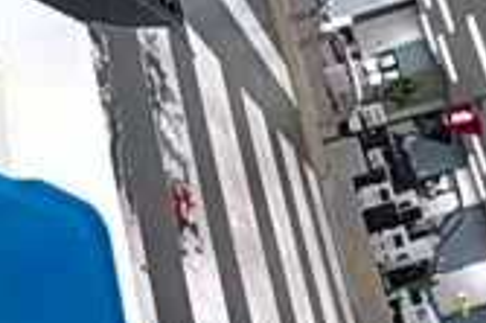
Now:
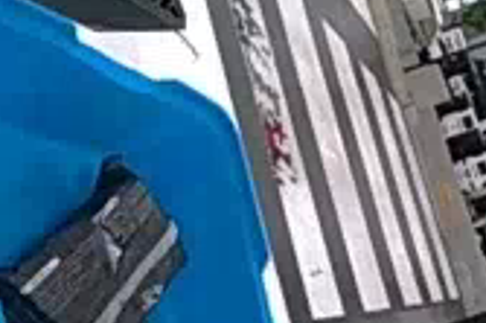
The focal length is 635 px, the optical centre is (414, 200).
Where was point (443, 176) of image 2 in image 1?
[358, 247]
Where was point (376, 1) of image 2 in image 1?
[298, 71]
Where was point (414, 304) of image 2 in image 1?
out of view
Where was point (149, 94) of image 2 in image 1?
[6, 193]
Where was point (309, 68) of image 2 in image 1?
[224, 136]
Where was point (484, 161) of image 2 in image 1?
[399, 234]
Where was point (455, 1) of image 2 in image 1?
[377, 76]
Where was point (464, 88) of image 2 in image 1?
[382, 162]
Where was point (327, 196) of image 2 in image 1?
[235, 270]
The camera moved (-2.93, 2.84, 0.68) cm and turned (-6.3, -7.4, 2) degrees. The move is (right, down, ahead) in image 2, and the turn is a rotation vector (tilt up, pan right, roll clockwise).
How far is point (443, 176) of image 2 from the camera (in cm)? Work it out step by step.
In image 1: (358, 247)
Lens distortion: small
Corrected for the turn = (358, 247) rotated by (6.3, 7.4, -2) degrees = (441, 177)
Parallax in x = 441 − 443 = -2 px, too small to triangulate
Depth by eye ≈ 765.3 cm
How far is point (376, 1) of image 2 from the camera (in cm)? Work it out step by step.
In image 1: (298, 71)
Lens distortion: small
Corrected for the turn = (298, 71) rotated by (6.3, 7.4, -2) degrees = (374, 2)
Parallax in x = 374 − 376 = -2 px, too small to triangulate
Depth by eye ≈ 699.8 cm
